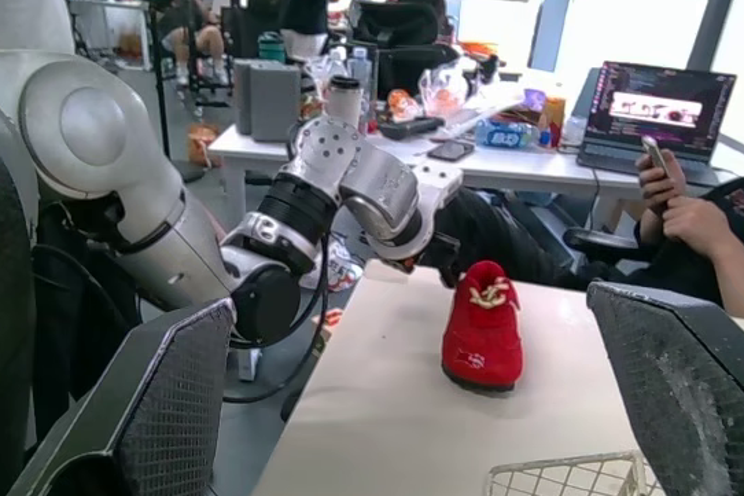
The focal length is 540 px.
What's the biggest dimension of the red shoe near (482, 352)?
12.2 cm
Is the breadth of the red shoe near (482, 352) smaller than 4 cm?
nope
